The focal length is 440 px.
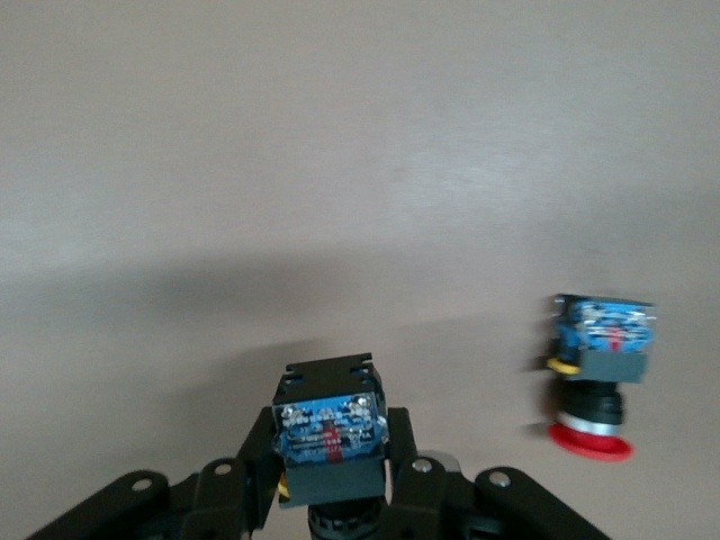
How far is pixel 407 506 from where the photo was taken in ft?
0.303

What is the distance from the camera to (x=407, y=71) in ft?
0.707

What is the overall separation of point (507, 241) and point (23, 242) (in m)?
0.247

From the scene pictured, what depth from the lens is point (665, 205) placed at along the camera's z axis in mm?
226

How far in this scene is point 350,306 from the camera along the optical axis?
8.92 inches

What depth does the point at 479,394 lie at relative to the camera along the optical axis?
233 millimetres

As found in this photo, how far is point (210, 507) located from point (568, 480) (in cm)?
21.7

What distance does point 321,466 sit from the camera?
0.139 metres

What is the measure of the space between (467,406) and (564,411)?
48 mm

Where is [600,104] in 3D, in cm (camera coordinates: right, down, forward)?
(12.1, -8.5, 22.0)

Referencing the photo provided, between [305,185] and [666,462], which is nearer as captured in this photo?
[305,185]

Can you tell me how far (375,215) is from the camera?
0.729 ft

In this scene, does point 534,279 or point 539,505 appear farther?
point 534,279

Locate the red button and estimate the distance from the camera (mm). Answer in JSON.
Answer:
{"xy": [592, 443], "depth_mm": 208}

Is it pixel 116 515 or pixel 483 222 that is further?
pixel 483 222

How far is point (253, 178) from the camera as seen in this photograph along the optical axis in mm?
219

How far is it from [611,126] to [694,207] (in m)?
0.063

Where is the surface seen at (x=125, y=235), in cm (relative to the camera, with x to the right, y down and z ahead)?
(-12.0, -1.8, 22.0)
